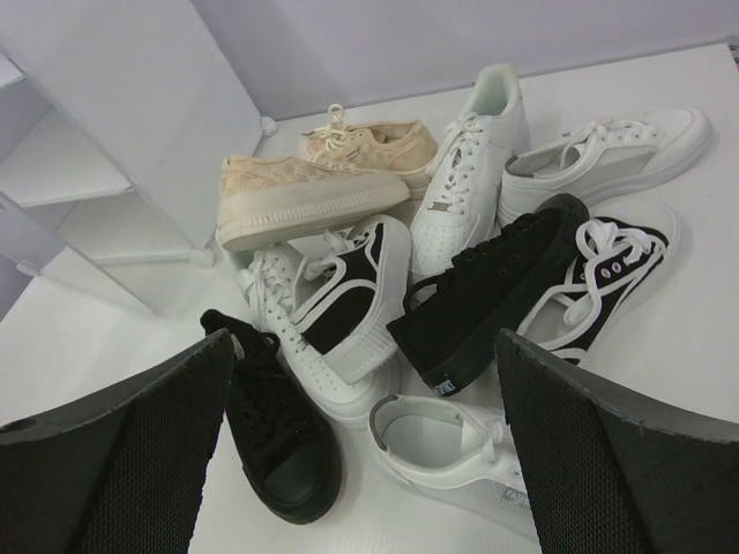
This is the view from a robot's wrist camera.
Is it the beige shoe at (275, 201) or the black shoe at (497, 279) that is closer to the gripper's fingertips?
black shoe
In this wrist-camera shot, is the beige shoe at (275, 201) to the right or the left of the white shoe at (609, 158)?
left
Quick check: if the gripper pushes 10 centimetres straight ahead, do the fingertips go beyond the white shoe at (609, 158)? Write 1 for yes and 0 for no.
0
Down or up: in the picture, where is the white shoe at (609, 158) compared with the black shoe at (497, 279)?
up
